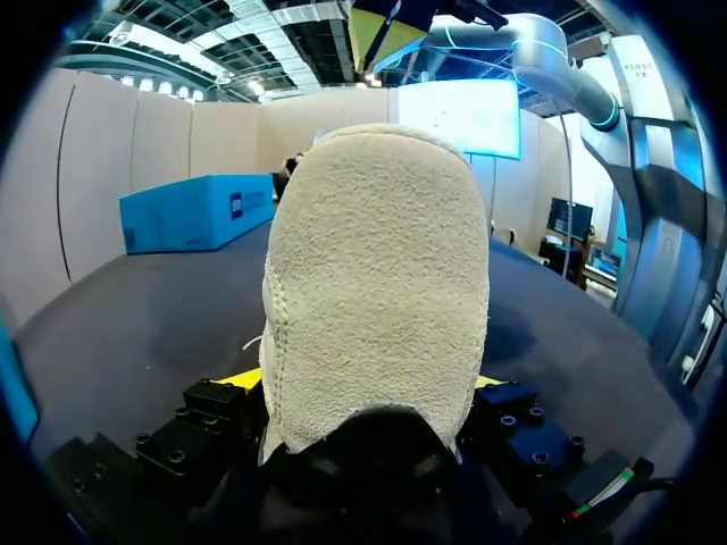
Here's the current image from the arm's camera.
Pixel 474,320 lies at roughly 65 millimeters from the camera.
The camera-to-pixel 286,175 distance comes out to 1759 millimeters.
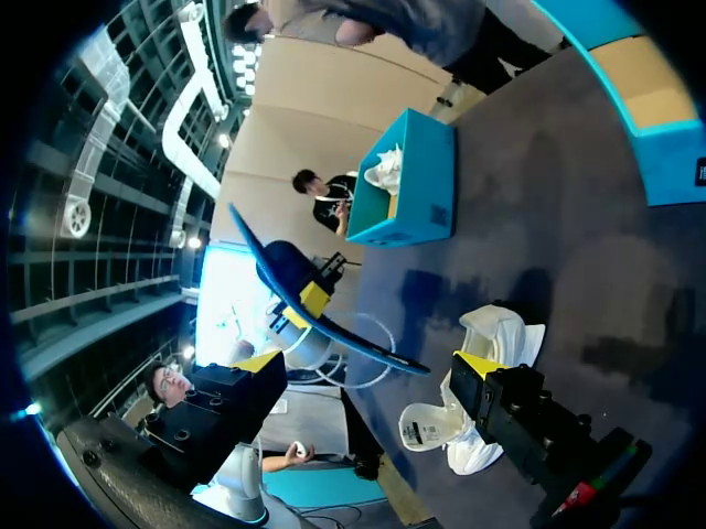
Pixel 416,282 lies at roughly 591 millimeters from the camera.
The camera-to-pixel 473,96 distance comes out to 1422 millimeters.
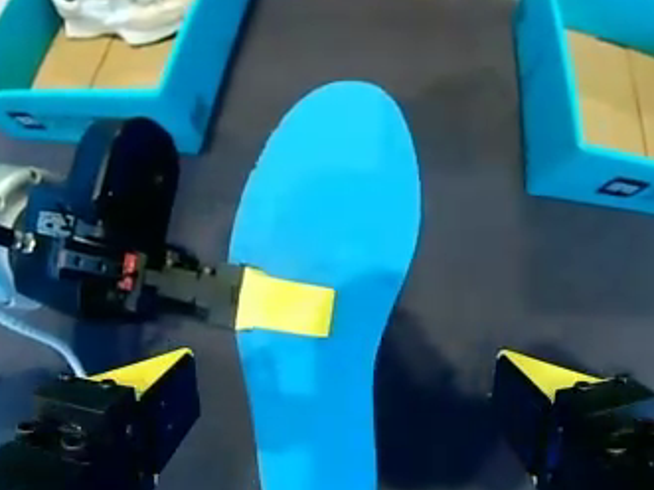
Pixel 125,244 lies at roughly 178 millimeters from the camera.
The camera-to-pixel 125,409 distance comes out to 74 millimeters.
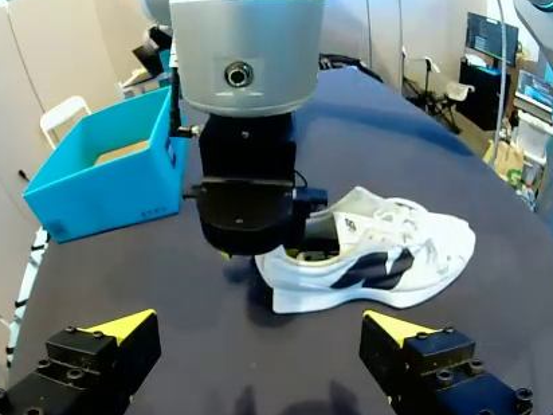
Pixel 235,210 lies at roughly 187 millimeters from the camera.
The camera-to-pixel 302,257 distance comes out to 336 millimeters.
